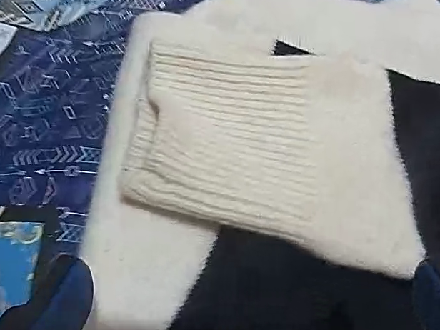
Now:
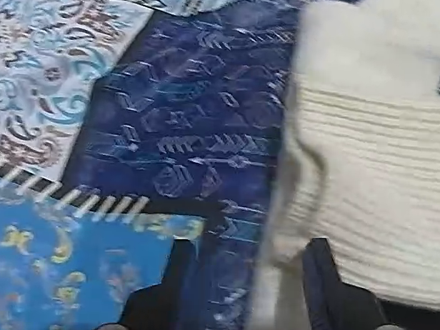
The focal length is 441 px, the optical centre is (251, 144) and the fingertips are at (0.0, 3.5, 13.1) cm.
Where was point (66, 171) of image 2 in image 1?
out of view
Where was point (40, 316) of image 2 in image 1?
out of view
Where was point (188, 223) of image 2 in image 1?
[32, 229]
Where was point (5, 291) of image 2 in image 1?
out of view
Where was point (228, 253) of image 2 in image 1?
[62, 253]
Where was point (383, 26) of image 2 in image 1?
[205, 32]
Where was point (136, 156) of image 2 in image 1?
out of view
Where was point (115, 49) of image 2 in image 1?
out of view
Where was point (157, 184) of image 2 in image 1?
[11, 195]
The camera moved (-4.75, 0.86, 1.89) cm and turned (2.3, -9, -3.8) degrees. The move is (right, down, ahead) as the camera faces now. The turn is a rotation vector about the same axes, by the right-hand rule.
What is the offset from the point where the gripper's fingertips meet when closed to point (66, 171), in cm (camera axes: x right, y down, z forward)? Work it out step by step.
Match in image 1: out of view, so can't triangulate
Depth ≈ 20.0 cm
Right of the camera ≈ -8.9 cm
Down from the camera ≈ 1.3 cm
From the fingertips = (right, down, depth) − fingertips = (-8.9, 1.3, 20.0) − (0.0, 3.5, 13.1) = (-8.9, -2.2, 6.9) cm
Would closing now pinch that exact spot? no
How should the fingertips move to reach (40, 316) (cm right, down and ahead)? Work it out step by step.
Match in image 1: out of view, so can't triangulate
Depth ≈ 16.5 cm
Right of the camera ≈ -9.2 cm
Down from the camera ≈ 7.5 cm
From the fingertips = (right, down, depth) − fingertips = (-9.2, 7.5, 16.5) − (0.0, 3.5, 13.1) = (-9.2, 4.0, 3.4) cm
Would closing now pinch that exact spot? no
